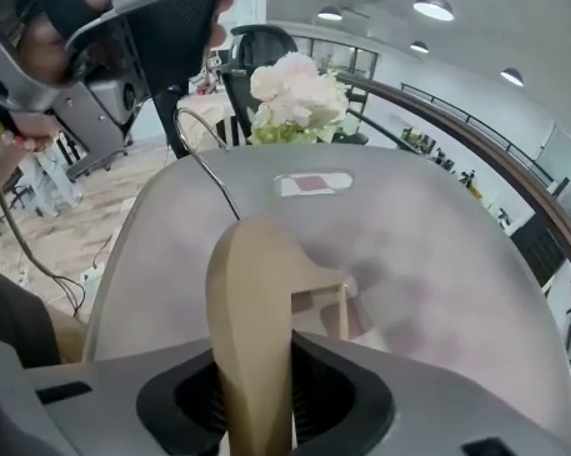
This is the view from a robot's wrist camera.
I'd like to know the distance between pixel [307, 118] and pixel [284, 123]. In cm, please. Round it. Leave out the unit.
3
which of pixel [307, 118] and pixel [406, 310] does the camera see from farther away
pixel [406, 310]
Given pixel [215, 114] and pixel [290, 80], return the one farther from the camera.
pixel [215, 114]
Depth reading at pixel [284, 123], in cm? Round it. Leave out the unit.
22
